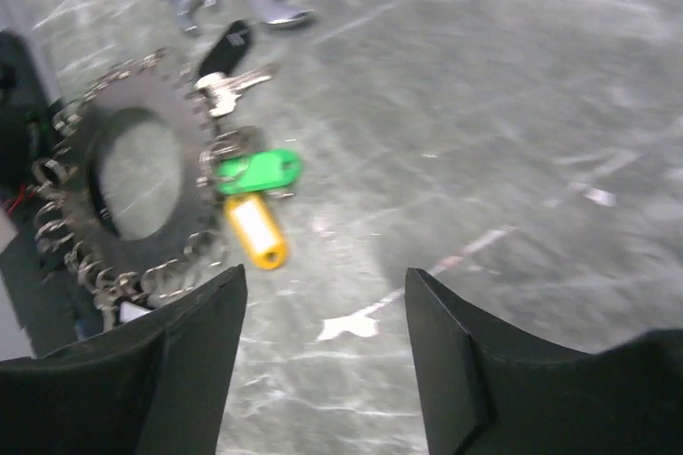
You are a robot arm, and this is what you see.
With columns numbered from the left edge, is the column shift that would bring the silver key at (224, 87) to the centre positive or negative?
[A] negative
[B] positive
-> B
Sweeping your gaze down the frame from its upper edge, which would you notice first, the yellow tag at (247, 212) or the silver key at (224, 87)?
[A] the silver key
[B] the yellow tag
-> A
